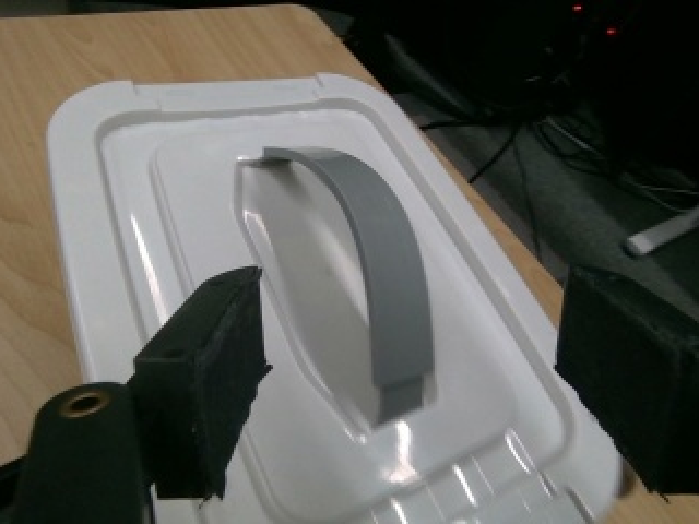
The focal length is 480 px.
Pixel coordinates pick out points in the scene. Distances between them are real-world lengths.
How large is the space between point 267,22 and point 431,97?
1.224m

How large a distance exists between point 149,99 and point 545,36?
1.482 m

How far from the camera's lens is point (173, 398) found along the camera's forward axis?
0.214 ft

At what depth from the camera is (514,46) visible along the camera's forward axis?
1437 millimetres

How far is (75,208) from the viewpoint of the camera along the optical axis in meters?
0.184

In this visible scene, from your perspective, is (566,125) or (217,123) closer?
(217,123)

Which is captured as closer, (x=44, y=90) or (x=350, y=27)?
(x=44, y=90)

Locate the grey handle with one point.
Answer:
[378,263]

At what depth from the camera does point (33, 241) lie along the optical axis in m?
0.305

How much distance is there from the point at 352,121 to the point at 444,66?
1449 mm

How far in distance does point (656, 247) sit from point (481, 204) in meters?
1.394

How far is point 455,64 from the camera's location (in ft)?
5.026

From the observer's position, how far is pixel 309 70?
1.588 feet

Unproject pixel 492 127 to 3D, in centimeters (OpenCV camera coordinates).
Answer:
(52.2, -48.9, 170.5)

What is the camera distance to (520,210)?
1.485 metres

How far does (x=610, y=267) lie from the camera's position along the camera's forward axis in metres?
1.435

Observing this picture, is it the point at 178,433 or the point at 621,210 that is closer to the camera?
the point at 178,433

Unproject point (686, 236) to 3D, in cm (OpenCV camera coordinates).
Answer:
(119.8, -9.0, 162.3)
